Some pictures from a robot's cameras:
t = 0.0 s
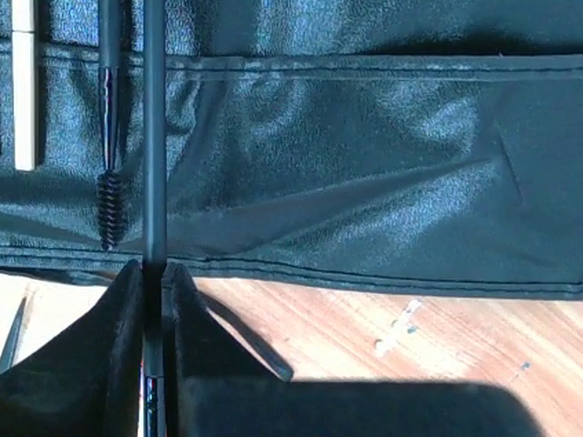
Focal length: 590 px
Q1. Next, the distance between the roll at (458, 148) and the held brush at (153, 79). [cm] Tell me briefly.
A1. Just about 9.5 centimetres.

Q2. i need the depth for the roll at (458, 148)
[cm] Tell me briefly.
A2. Its depth is about 18.9 centimetres.

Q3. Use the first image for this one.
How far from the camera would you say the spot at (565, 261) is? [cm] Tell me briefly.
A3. Somewhere near 21.3 centimetres.

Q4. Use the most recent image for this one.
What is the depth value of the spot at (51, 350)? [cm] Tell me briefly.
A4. Roughly 8.4 centimetres.

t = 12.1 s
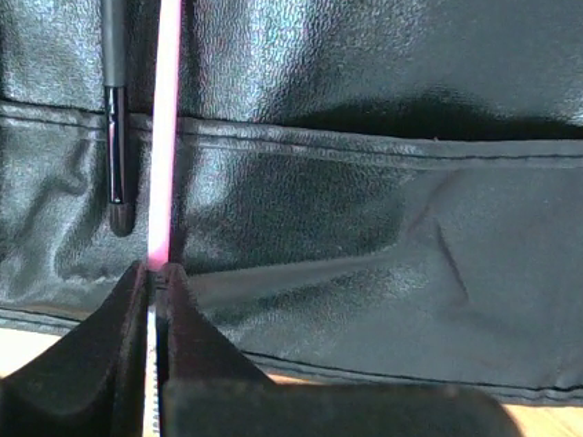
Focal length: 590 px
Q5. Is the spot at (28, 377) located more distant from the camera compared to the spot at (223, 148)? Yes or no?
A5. No.

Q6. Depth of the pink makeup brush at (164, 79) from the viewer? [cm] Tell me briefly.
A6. The pink makeup brush at (164, 79) sits about 13.5 centimetres away.

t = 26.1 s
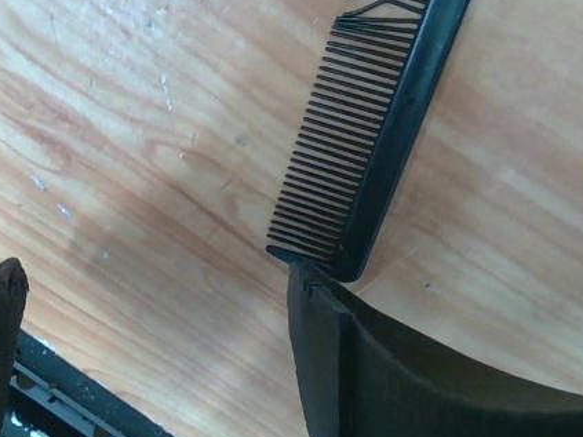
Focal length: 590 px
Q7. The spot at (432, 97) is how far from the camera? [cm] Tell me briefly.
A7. 13.7 centimetres, roughly.

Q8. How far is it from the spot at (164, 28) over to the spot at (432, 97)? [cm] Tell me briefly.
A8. Approximately 6.2 centimetres.

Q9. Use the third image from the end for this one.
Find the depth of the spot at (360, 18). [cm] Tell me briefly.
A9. Looks like 17.2 centimetres.

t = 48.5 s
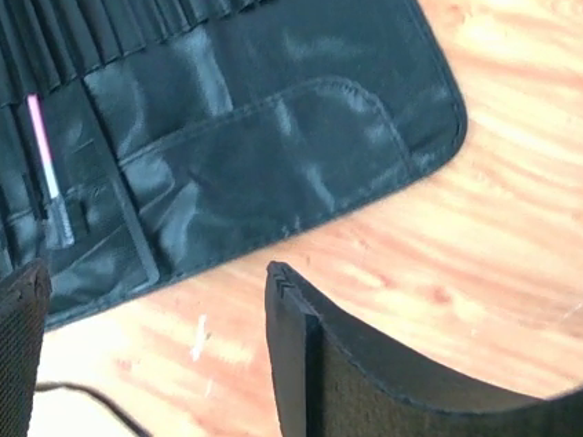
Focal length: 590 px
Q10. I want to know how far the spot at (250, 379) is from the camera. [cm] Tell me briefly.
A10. Estimated at 34.3 centimetres.

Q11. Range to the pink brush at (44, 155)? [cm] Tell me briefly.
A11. 33.6 centimetres from the camera.

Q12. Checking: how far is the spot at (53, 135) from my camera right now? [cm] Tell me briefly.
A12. Close to 34.1 centimetres.

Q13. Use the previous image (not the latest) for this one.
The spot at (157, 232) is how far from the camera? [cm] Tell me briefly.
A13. 15.5 centimetres or so.

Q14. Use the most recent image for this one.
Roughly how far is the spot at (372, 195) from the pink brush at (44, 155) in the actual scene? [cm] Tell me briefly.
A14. 19.3 centimetres

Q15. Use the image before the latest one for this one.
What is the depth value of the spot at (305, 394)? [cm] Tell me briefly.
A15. Close to 13.1 centimetres.

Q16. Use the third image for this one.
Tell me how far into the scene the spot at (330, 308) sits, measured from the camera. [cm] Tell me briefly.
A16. It's 11.2 centimetres away.

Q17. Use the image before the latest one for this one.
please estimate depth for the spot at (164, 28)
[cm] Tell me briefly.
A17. 13.5 centimetres from the camera.

